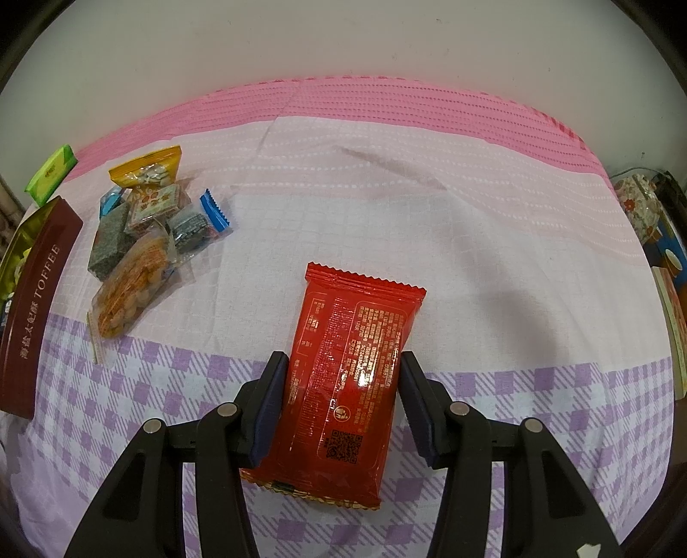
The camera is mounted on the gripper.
* **red packet in view:** 1
* **measured depth of the surface at (x=147, y=294):** 12.9 cm
